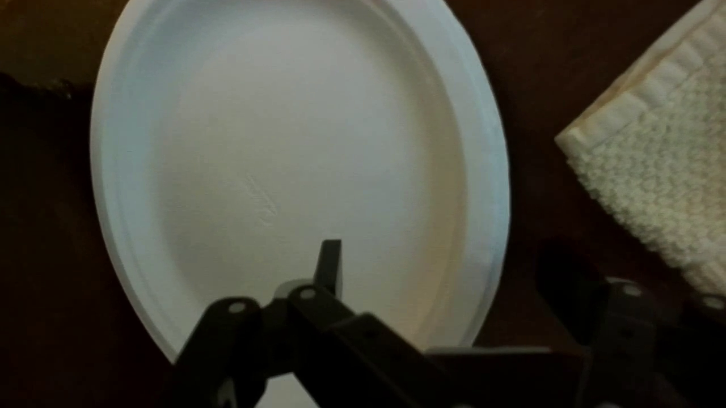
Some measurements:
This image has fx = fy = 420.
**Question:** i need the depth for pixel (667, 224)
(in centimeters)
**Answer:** 13.8 centimeters.

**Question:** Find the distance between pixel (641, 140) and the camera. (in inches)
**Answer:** 5.4 inches.

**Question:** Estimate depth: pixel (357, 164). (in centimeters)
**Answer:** 19.6 centimeters.

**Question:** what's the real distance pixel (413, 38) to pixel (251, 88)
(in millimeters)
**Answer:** 95 millimeters.

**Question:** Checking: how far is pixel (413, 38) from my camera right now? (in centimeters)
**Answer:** 16.3 centimeters.

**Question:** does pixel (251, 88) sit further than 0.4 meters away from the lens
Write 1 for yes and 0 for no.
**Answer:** 0

